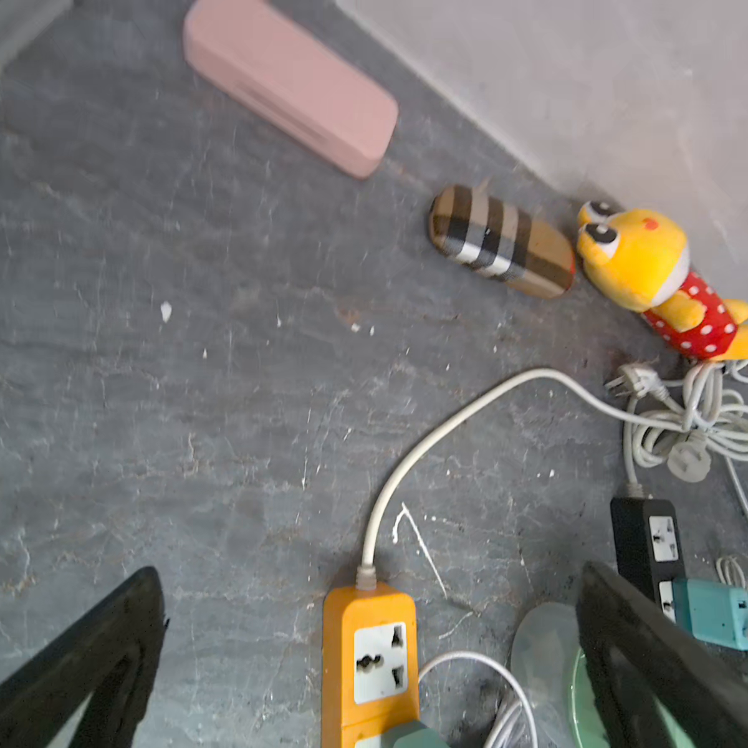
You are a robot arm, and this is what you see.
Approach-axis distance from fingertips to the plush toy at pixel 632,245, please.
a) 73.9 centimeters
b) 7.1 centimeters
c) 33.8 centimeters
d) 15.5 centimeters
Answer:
c
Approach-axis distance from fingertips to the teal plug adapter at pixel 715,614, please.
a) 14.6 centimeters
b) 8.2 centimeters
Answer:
a
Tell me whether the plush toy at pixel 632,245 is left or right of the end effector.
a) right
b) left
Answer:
a
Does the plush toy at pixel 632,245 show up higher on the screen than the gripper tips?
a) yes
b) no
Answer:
a
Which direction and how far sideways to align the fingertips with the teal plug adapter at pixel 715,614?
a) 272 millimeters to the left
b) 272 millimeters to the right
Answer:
b
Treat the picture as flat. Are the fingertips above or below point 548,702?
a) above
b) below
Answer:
a
